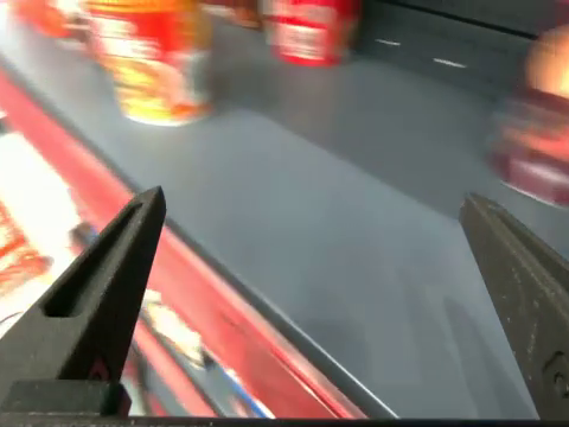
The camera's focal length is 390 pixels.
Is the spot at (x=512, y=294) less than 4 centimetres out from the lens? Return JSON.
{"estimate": false}
